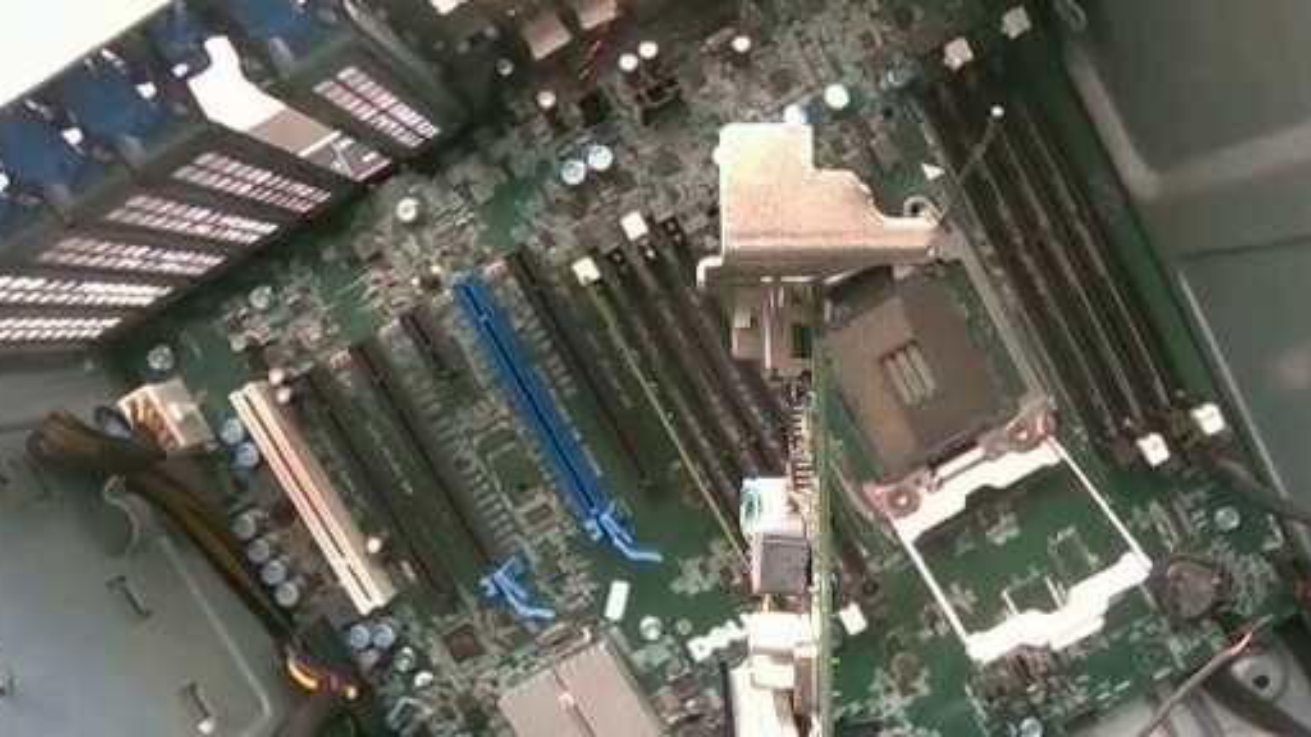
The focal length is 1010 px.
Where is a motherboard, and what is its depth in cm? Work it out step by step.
Position in the image: (495, 431)
Opposite edges: (361, 667), (1114, 187)
Apparent span = sqrt((1114 - 361)**2 + (667 - 187)**2) = 893 px
True span ~ 30.4 cm
Depth = focal length * true span / apparent span = 1010 * 30.4 / 893 = 34.4 cm
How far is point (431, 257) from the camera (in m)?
0.339
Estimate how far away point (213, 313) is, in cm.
34.1
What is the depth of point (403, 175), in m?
0.335
